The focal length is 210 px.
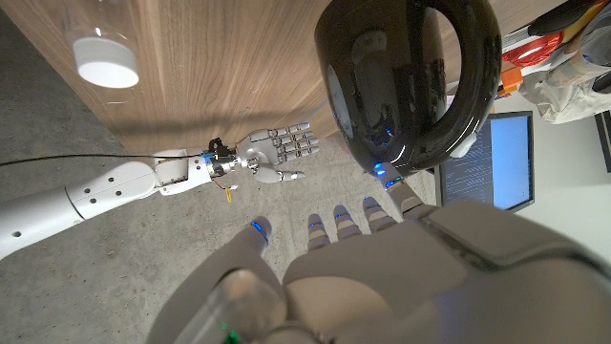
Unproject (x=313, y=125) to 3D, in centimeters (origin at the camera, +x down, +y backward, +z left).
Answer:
(-18.6, -75.2, -2.5)

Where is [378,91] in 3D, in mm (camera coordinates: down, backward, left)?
(-97, -244, -83)

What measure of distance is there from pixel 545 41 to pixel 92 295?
1.468 metres

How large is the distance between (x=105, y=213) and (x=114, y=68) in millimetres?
826

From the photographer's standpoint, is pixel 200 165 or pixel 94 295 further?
pixel 94 295

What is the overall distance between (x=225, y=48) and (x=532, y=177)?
1243 mm

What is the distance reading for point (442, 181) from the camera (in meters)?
0.655

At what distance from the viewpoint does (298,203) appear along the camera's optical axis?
1.111 meters

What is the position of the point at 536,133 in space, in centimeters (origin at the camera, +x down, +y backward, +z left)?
(-33.5, -156.5, -169.8)

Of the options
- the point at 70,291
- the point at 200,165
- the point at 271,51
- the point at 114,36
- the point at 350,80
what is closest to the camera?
the point at 114,36

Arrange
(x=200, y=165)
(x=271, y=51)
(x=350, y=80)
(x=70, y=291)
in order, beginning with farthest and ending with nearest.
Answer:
(x=70, y=291) > (x=200, y=165) > (x=271, y=51) > (x=350, y=80)

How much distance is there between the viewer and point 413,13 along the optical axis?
0.755ft

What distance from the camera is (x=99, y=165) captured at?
0.735 meters

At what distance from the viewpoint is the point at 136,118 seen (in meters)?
0.423

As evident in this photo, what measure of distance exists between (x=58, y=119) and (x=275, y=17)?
0.877 meters

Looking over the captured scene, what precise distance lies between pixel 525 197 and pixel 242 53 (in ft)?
3.878

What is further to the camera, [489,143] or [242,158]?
[489,143]

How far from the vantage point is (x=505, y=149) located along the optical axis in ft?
2.654

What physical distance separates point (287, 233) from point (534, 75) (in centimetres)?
134.2

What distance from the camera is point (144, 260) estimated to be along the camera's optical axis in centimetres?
78.2

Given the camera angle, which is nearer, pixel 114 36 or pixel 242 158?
pixel 114 36

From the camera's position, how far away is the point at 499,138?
789 millimetres

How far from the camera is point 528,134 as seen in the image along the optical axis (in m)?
0.876
